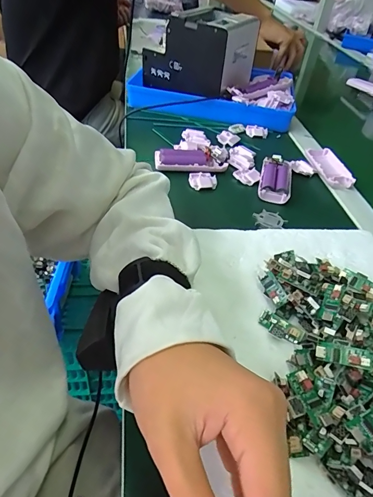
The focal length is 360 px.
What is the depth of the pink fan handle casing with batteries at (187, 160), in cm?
53.1
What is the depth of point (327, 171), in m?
0.56
